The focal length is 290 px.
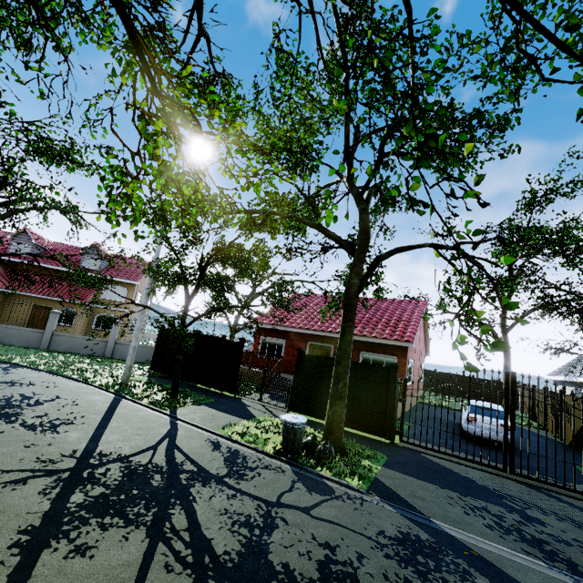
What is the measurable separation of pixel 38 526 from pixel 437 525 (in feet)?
21.1

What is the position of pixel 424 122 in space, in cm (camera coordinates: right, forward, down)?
(160, 349, -202)

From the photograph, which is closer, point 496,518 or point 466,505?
point 496,518

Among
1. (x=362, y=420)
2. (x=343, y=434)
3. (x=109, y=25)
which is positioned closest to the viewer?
(x=109, y=25)

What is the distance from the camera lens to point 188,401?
11203 mm

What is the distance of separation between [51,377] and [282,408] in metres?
9.63

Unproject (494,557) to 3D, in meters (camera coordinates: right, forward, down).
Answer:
(3.33, 4.79, 4.37)

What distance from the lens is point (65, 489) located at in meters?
4.70

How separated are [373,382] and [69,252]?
34.3m

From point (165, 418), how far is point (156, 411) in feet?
2.71

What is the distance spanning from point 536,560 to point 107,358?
21.5m

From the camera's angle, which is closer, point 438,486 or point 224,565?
point 224,565

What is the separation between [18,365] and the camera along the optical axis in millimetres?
13234

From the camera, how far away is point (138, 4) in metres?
4.66

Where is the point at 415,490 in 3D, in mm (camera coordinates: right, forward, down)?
(2853, 6688, 4566)

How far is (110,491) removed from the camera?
4840 mm

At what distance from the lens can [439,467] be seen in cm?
826

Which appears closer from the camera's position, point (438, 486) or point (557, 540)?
point (557, 540)

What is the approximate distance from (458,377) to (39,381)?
31945 mm

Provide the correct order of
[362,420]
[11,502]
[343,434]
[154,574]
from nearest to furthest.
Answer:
[154,574]
[11,502]
[343,434]
[362,420]

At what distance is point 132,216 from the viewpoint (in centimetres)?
585

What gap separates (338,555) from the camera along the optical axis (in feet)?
13.8

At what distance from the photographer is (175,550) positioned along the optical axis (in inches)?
149
